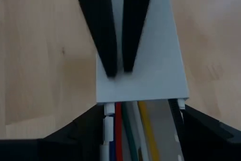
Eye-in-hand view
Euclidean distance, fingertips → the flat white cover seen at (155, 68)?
3.2 cm

